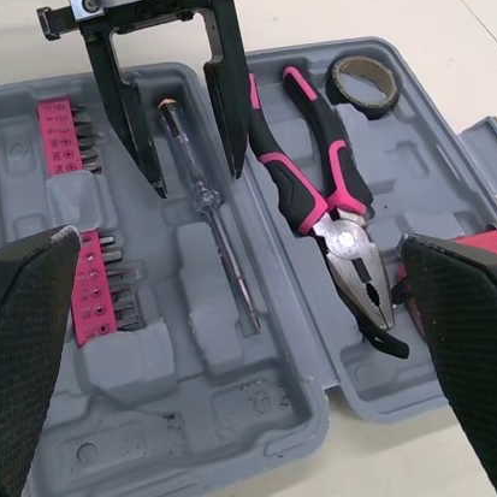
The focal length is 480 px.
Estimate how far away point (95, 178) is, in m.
0.217
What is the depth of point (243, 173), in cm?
22.6
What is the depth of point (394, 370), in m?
0.197
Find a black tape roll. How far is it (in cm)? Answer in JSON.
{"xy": [359, 66], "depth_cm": 27.7}
